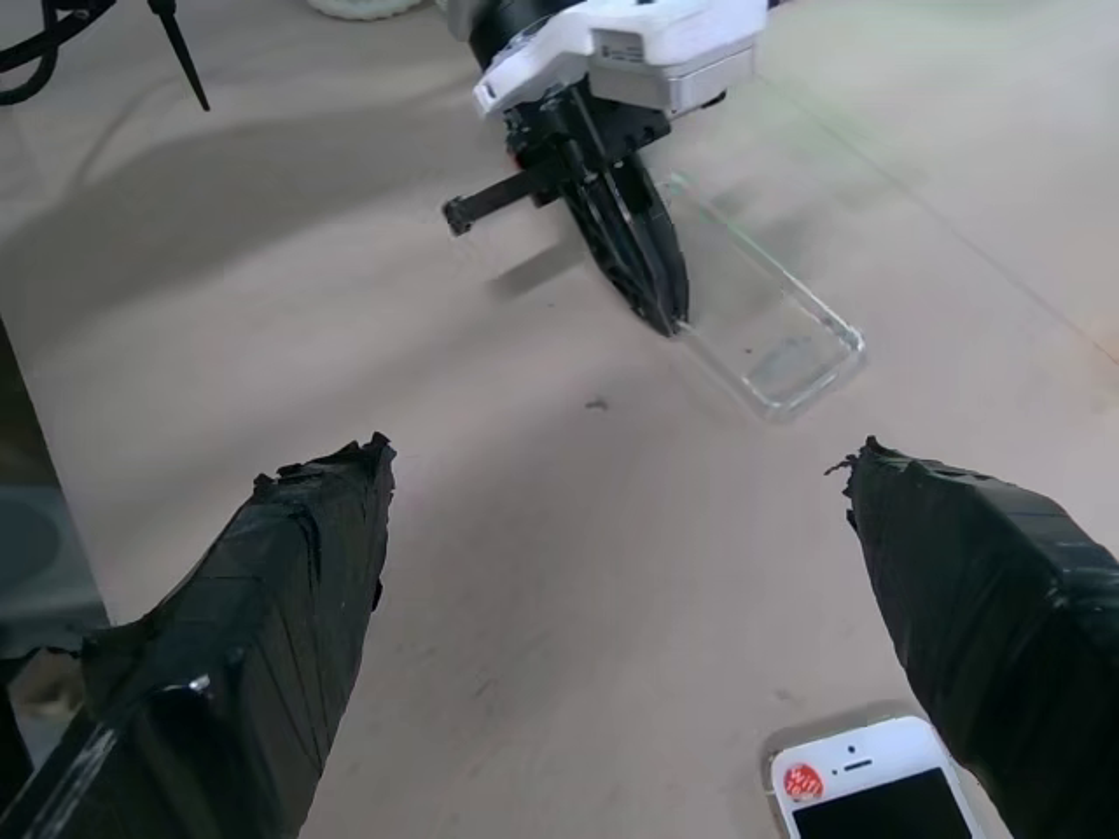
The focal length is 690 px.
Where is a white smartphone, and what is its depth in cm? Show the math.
Position in the image: (876, 782)
Endpoints: (771, 777), (957, 777)
Size in pixels = 957 - 771 = 186 px
Actual size ~ 5.5 cm
Depth = focal length * actual size / size in pixels = 690 * 5.5 / 186 = 20.4 cm
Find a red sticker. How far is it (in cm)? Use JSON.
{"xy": [801, 782], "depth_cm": 20.0}
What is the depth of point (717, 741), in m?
0.206
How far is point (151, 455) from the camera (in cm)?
24.6
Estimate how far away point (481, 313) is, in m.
0.285
